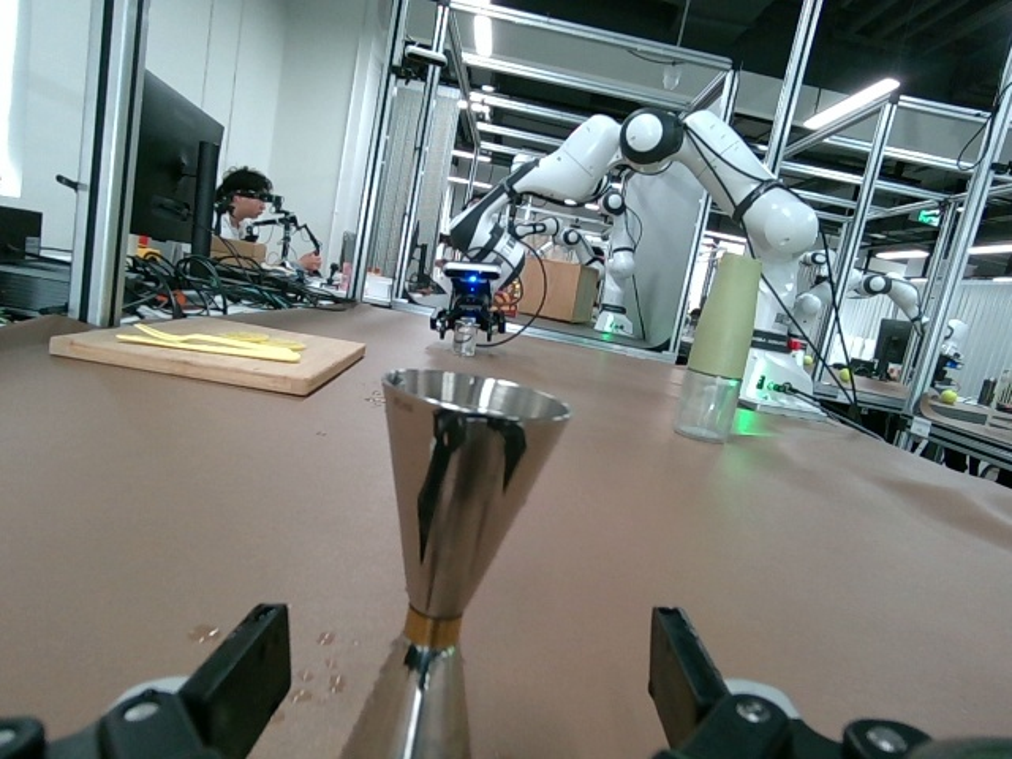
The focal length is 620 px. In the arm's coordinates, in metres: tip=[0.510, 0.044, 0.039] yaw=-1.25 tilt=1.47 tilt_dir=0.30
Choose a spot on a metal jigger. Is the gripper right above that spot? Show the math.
Metal jigger: at (472, 438)
Spot straight below the gripper: (472, 617)
Gap right in the image ≈ -0.008 m
Gap up in the image ≈ -0.018 m (as if seen from straight overhead; perspective puts the point's pixel above the landing spot)
Image right, in the arm's axes = (cos(yaw), sin(yaw)) = (cos(-1.25), sin(-1.25)) = (0.315, -0.949)
Image up, in the arm's axes = (-sin(yaw), cos(yaw)) = (0.949, 0.315)
Move = gap right × image right + gap up × image up = -0.008 × (0.315, -0.949) + (-0.018) × (0.949, 0.315) = (-0.020, 0.002) m
Goal = tip + move = (0.510, 0.044) + (-0.020, 0.002) = (0.490, 0.046) m
Length of the move = √((-0.020)² + 0.002²) = 0.02010 m
Lined up (within 0.02 m)? 0.02010 ≥ 0.02, so no
